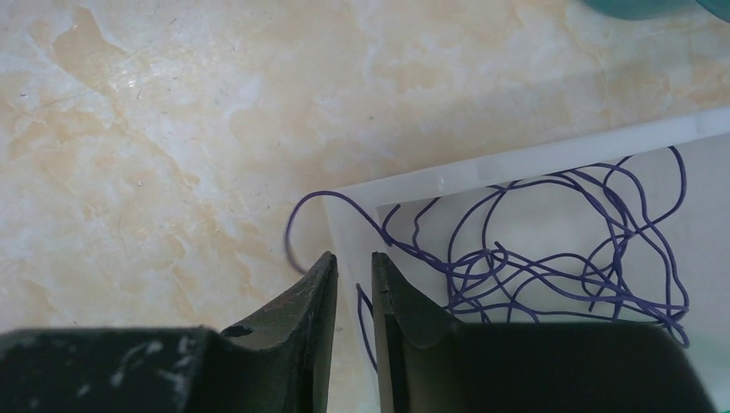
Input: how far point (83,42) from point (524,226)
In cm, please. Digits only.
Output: 25.1
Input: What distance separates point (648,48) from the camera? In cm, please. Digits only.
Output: 22.2
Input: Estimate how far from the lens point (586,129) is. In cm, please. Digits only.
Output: 21.9
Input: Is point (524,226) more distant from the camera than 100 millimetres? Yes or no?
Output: yes
